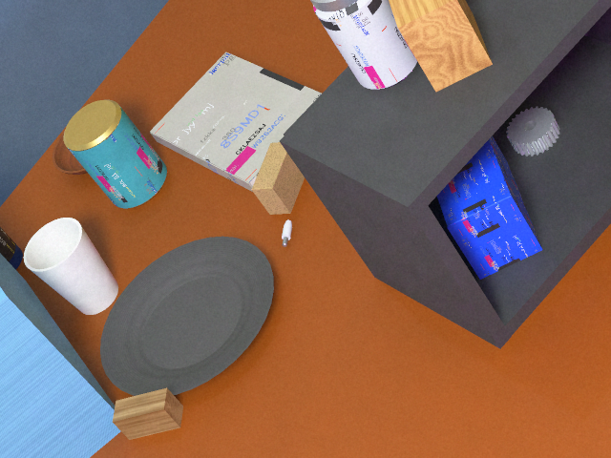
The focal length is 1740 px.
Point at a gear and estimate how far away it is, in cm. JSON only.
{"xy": [533, 131], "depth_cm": 170.0}
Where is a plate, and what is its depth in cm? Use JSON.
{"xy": [187, 316], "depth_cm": 180.4}
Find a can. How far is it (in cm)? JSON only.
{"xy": [115, 154], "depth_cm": 190.6}
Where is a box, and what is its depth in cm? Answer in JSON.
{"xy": [488, 213], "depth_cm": 157.6}
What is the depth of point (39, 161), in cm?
210.9
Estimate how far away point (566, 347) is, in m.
1.554
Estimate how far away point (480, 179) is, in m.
1.597
